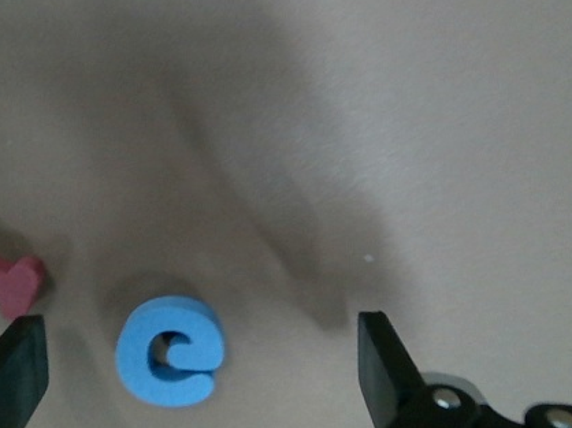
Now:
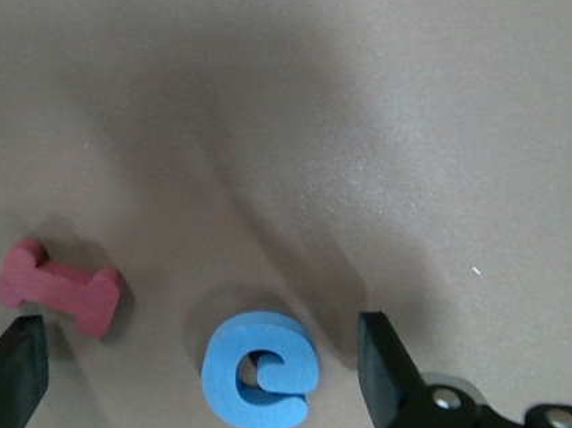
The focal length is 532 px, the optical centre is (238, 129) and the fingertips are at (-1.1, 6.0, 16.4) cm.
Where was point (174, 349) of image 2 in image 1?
[89, 330]
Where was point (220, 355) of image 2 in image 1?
[133, 336]
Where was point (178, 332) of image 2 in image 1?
[94, 315]
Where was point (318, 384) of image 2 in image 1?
[223, 362]
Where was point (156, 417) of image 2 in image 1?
[75, 394]
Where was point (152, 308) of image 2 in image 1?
[70, 292]
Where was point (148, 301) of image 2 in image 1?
[66, 286]
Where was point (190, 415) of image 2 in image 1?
[104, 391]
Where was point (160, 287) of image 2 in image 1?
[79, 273]
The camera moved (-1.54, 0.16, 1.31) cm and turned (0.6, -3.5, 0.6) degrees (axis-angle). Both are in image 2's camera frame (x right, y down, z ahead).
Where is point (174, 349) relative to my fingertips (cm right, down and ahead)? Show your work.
Match in image 1: (89, 330)
Lens distortion: small
With the camera's turn undone = (89, 330) rotated by (-0.6, 3.5, -0.6) degrees = (125, 335)
Shift in x = 125 − 174 = -49 px
Pixels from centre = 125 − 238 = -113 px
Depth = (focal length × move right − pixels from centre × move ahead) ÷ shift = (532 × (-1.54) − (-113) × 1.31) ÷ (-49) = (-819.28 − (-148.03)) ÷ (-49) = -671.25 ÷ (-49) = 13.7 cm
Right of the camera = (x − centre x) × depth ÷ focal length = (174 − 238) × 13.7 ÷ 532 = -1.6 cm
Down from the camera = (y − centre y) × depth ÷ focal length = (349 − 129) × 13.7 ÷ 532 = 5.7 cm
From the fingertips = (right, down, depth) − fingertips = (-1.6, 5.7, 13.7) − (-1.1, 6.0, 16.4) = (-0.5, -0.3, -2.7) cm
Between the fingers? maybe
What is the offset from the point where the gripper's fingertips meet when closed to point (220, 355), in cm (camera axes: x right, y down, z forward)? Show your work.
Match in image 1: (133, 336)
Lens distortion: small
With the camera's turn undone = (133, 336) rotated by (-0.6, 3.5, -0.6) degrees = (168, 341)
Shift in x = 168 − 220 = -52 px
Pixels from centre = 168 − 238 = -70 px
Depth = (focal length × move right − pixels from centre × move ahead) ÷ shift = (532 × (-1.54) − (-70) × 1.31) ÷ (-52) = (-819.28 − (-91.7)) ÷ (-52) = -727.58 ÷ (-52) = 14.0 cm
Right of the camera = (x − centre x) × depth ÷ focal length = (220 − 238) × 14.0 ÷ 532 = -0.5 cm
Down from the camera = (y − centre y) × depth ÷ focal length = (355 − 129) × 14.0 ÷ 532 = 5.9 cm
From the fingertips = (right, down, depth) − fingertips = (-0.5, 5.9, 14.0) − (-1.1, 6.0, 16.4) = (0.6, -0.1, -2.4) cm
Between the fingers? yes
